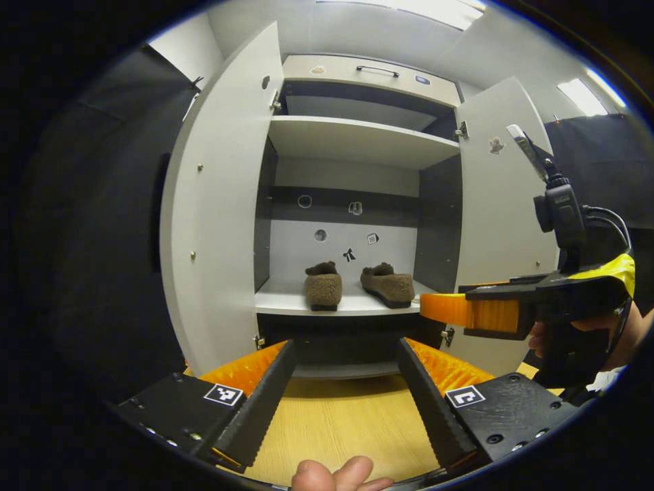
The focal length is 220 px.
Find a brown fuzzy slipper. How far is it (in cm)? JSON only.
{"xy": [321, 288], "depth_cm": 42.1}
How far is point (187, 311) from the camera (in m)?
0.163
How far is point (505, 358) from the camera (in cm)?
29.8
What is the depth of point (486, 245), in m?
0.400
